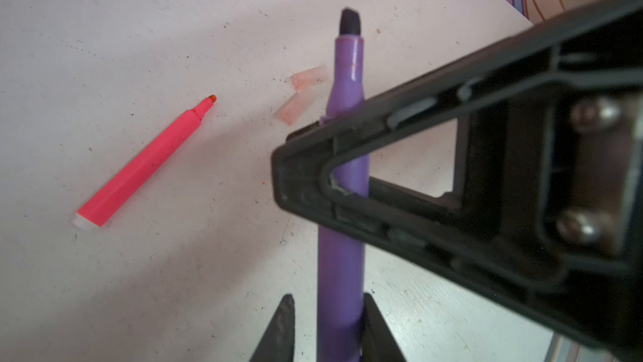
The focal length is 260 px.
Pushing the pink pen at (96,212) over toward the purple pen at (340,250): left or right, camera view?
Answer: right
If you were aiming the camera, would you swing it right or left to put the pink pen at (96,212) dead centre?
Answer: left
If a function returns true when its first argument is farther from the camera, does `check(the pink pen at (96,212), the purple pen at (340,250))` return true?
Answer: yes
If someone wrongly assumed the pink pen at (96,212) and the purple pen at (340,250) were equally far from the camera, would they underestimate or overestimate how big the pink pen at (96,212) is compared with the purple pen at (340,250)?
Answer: underestimate
